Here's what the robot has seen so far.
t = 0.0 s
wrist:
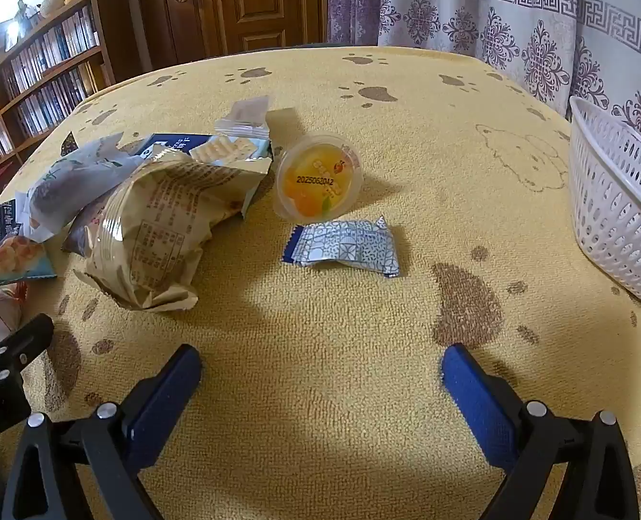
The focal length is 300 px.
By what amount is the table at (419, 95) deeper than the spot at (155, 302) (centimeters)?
16.2
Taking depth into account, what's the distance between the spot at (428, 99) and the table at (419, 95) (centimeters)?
1.3
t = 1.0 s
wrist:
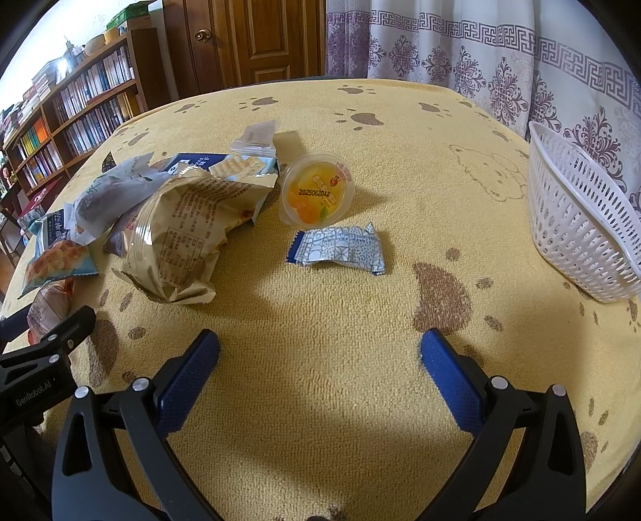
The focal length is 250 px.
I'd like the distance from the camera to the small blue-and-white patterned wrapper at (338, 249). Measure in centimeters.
12.4
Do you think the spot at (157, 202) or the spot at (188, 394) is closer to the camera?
spot at (188, 394)
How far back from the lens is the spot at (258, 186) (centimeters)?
13.1
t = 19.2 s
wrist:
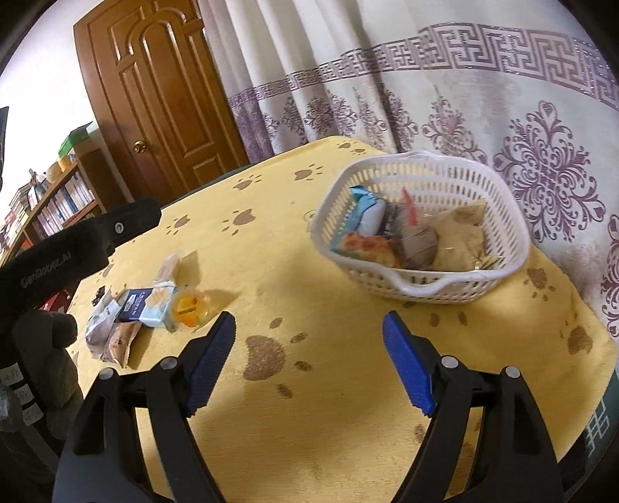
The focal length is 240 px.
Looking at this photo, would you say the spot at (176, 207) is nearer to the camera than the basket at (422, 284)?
no
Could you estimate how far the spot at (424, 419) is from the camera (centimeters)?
11.4
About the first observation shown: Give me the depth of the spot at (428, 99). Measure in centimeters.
26.2
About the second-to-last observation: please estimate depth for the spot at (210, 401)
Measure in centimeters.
9.3
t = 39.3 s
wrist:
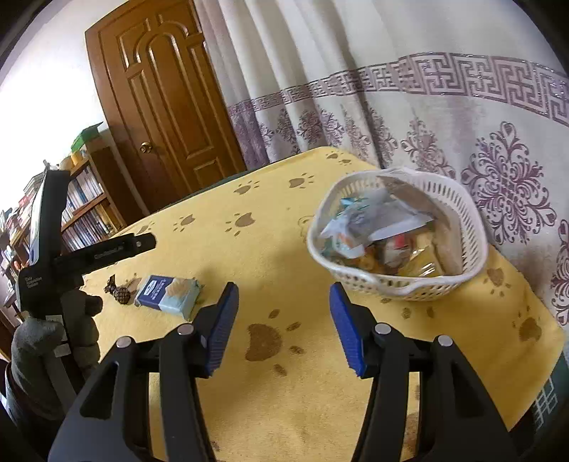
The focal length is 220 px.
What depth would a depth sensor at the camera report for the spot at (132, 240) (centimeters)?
15.9
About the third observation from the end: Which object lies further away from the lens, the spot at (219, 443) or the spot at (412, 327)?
spot at (412, 327)
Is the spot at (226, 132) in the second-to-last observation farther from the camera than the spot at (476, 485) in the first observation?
yes
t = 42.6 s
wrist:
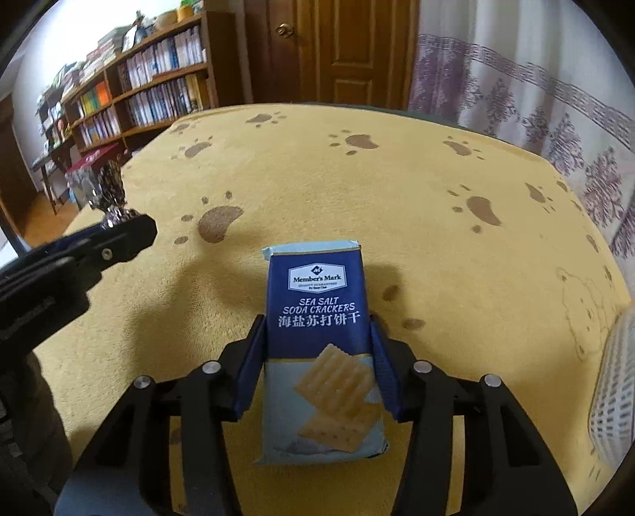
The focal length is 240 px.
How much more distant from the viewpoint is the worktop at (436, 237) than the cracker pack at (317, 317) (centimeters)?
6.5
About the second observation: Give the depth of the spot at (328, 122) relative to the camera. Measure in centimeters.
24.9
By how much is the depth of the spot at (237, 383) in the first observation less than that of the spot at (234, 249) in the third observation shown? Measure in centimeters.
20.3
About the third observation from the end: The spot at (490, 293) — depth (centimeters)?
16.1
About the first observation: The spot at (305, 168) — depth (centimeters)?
13.7
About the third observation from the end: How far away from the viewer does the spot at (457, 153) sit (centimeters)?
22.8
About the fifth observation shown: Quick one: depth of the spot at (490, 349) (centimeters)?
11.8
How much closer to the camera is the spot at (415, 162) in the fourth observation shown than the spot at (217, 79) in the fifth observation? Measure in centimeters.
48.1
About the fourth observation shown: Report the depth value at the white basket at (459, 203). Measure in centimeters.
18.5
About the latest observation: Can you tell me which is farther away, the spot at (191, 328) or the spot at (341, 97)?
spot at (341, 97)
